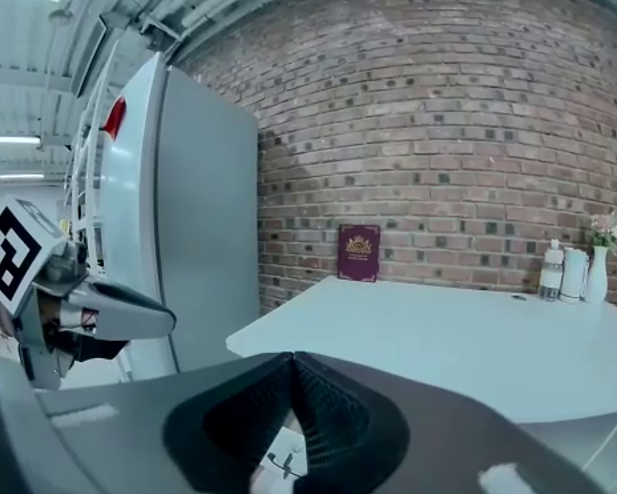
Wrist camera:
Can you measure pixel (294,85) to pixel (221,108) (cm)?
41.2 cm

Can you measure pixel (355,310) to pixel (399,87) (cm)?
85.8 cm

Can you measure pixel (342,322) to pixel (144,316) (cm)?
38.8 cm

